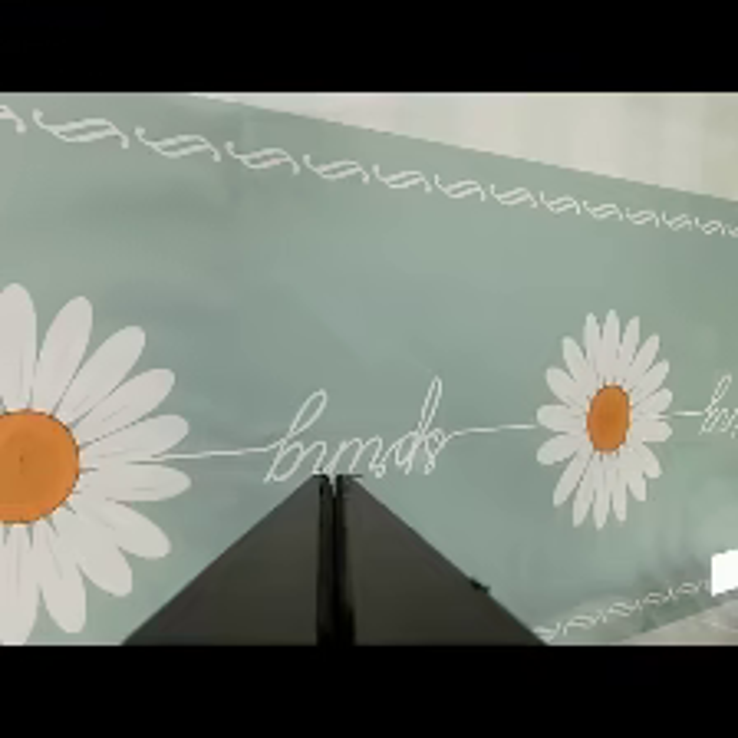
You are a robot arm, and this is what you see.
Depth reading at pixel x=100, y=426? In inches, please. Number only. 11.1
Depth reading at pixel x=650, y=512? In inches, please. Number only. 18.7
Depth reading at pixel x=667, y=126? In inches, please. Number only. 17.9
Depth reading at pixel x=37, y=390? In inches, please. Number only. 10.6
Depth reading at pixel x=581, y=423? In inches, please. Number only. 17.1
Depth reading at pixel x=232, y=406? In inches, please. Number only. 12.2
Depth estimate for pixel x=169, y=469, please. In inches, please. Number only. 11.7
